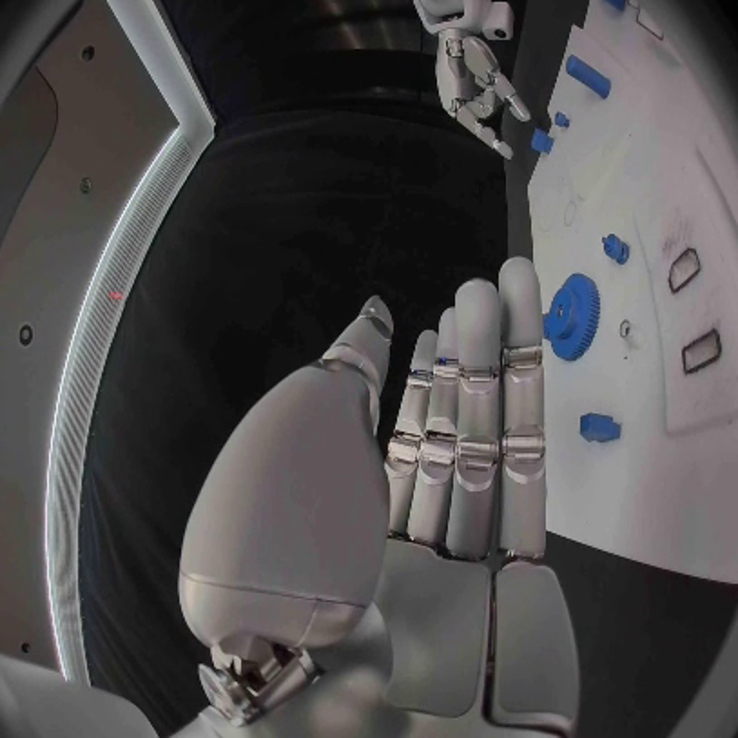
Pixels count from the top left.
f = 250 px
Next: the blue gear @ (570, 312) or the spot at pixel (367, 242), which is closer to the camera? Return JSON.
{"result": "blue gear @ (570, 312)"}
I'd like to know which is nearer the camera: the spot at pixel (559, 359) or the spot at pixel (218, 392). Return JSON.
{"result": "spot at pixel (559, 359)"}
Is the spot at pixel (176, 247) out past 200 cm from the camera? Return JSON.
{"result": false}
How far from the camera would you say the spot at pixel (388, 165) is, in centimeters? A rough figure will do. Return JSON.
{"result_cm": 76}
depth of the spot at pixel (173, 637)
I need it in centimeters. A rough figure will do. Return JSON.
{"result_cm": 44}
